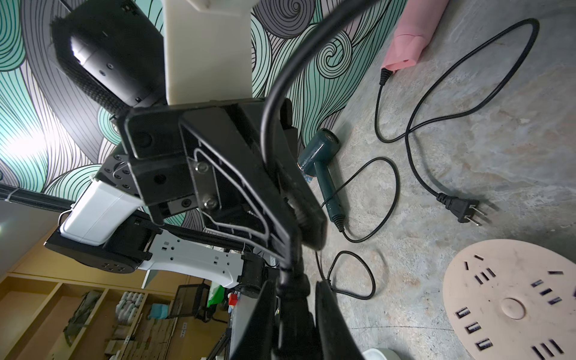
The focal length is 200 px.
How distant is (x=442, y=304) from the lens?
9.36 inches

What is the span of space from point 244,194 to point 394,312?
0.310 metres

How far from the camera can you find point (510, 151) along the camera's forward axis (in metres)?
0.226

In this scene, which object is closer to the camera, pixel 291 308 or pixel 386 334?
pixel 291 308

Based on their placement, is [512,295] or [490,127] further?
[490,127]

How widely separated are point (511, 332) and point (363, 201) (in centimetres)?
25.3

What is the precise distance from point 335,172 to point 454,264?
1.073ft

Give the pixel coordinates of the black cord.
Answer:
(266,131)

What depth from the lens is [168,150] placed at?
0.103m

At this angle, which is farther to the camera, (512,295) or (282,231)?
(512,295)

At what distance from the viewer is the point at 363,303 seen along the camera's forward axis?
330mm

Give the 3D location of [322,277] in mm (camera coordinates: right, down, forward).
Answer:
(66, 199, 435)

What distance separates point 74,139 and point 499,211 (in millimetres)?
945

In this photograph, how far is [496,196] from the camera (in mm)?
225

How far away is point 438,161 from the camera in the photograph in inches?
11.59

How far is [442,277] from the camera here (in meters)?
0.245

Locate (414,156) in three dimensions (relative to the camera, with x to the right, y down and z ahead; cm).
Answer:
(20.0, -3.3, 33.4)

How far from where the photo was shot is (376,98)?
0.470 metres
